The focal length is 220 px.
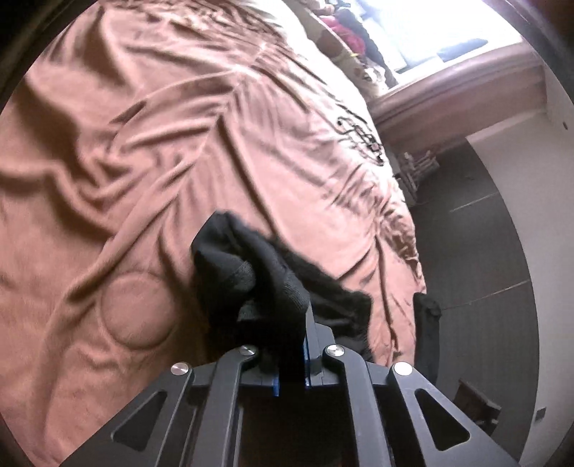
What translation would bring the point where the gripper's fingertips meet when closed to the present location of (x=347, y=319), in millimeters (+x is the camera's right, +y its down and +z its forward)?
(58, 34, 75)

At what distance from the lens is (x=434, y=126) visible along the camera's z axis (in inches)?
47.70

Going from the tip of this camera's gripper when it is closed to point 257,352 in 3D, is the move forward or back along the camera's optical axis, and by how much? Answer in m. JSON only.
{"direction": "back", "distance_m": 0.047}

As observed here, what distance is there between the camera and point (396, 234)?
0.55 meters

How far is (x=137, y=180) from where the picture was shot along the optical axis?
13.9cm

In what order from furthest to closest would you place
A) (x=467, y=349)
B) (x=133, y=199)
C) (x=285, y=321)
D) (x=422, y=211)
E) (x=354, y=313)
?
(x=422, y=211)
(x=467, y=349)
(x=354, y=313)
(x=133, y=199)
(x=285, y=321)

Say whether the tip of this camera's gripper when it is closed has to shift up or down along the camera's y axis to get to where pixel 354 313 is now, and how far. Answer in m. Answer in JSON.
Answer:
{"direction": "down", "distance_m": 0.033}

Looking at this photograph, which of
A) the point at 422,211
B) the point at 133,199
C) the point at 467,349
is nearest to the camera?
the point at 133,199

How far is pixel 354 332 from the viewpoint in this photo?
8.18 inches

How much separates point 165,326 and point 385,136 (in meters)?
1.73

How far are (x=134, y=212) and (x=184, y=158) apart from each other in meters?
0.08

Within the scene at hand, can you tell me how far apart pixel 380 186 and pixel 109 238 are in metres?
0.58

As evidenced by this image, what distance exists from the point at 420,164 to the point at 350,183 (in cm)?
146.0

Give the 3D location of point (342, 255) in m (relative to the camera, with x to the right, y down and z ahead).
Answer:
(0.081, 0.009, 0.327)

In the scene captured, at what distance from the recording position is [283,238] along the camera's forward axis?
242 millimetres

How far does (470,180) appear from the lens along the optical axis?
4.048ft

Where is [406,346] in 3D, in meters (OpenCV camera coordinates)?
(0.277, 0.229, 0.433)

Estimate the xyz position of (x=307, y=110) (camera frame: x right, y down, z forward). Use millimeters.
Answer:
(37, -266, 366)

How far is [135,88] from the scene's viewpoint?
0.14m

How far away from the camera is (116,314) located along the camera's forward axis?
0.10 meters

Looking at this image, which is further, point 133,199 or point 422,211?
point 422,211

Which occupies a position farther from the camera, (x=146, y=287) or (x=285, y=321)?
(x=146, y=287)

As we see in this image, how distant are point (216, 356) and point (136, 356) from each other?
6.1 cm

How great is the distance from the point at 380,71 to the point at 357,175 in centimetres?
135.7

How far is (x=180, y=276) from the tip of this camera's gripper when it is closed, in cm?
8.1

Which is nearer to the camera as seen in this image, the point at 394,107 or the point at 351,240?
the point at 351,240

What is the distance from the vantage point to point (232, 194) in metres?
0.21
